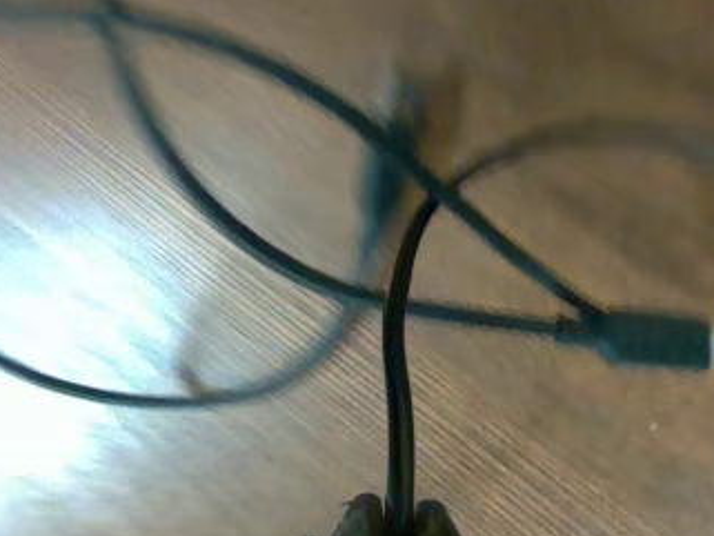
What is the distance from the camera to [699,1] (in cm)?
17.0

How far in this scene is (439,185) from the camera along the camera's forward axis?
200mm

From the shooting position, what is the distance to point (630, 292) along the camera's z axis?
0.18 m

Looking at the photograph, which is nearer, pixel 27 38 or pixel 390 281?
pixel 390 281

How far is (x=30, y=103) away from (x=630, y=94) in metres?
0.21

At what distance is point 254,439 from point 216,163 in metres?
0.09

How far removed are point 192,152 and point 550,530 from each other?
0.515 ft

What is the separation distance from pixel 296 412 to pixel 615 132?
0.12 m

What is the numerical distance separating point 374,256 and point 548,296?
2.01 inches

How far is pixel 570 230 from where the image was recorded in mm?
183

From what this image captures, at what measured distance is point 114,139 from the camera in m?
0.25

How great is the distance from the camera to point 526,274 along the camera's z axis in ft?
0.62

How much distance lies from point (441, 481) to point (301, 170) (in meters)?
0.10

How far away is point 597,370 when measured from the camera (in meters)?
0.18

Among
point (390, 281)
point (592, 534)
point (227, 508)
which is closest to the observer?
point (592, 534)

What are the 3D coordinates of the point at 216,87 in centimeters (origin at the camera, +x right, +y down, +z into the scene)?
(-4.4, -5.7, 23.3)

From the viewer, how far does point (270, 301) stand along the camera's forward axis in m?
0.22

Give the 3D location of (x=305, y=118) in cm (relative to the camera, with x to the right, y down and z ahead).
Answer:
(-1.5, -4.5, 21.9)

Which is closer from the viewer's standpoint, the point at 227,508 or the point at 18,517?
the point at 227,508

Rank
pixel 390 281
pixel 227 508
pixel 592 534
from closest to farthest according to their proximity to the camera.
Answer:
pixel 592 534 < pixel 390 281 < pixel 227 508

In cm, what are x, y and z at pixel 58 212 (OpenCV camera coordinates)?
(-10.5, -2.0, 26.3)

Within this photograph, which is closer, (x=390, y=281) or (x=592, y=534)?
(x=592, y=534)

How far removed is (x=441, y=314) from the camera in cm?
19.9
